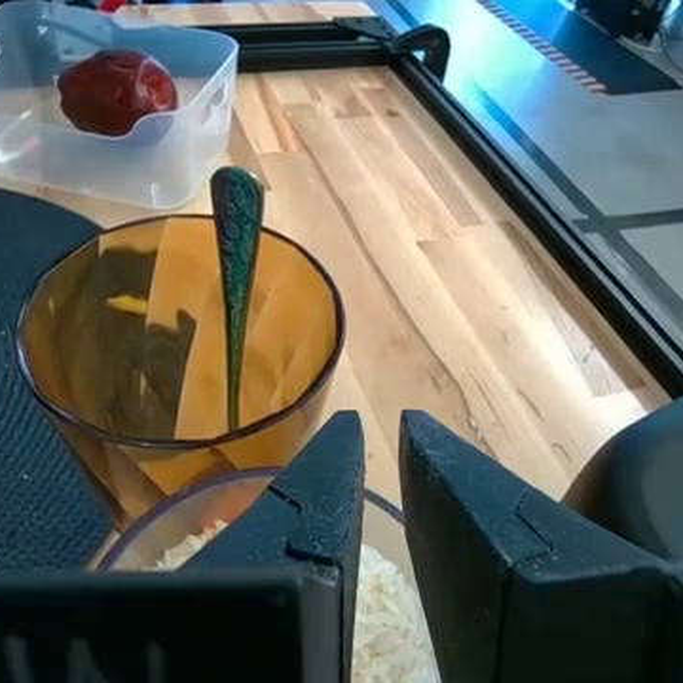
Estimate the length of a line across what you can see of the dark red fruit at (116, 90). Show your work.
Actual size ~ 8.3 cm
Edges: (65, 117), (162, 68)
Size in pixels = sqrt((162 - 65)**2 + (117 - 68)**2) = 109 px
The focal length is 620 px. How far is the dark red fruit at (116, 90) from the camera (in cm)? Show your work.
Distance = focal length * actual size / size in pixels = 620 * 8.3 / 109 = 47.2 cm
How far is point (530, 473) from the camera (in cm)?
33.5
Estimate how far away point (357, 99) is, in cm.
61.0
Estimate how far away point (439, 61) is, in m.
0.68
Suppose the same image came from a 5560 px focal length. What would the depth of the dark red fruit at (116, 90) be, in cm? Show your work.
Distance = focal length * actual size / size in pixels = 5560 * 8.3 / 109 = 423.4 cm
